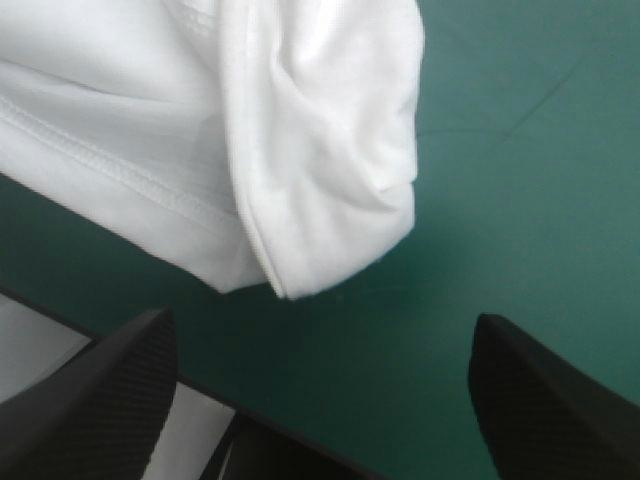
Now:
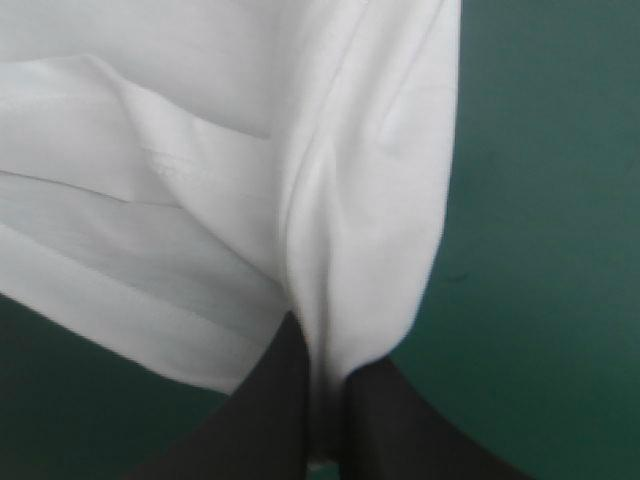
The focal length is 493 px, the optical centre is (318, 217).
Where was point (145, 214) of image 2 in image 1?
out of view
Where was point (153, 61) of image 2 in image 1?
out of view
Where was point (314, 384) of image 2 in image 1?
on the gripper
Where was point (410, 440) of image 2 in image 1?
on the gripper
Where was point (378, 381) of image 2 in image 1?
on the gripper
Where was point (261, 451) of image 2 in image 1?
on the gripper
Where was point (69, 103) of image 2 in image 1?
out of view
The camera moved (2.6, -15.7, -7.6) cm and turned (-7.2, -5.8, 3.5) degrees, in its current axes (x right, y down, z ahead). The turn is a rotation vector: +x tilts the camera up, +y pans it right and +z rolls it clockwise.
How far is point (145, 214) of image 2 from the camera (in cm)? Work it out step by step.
Same point in image 1: out of view, so can't triangulate
Estimated depth ~ 15.0 cm
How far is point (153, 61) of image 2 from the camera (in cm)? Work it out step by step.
Same point in image 1: out of view, so can't triangulate
Estimated depth ~ 14.9 cm
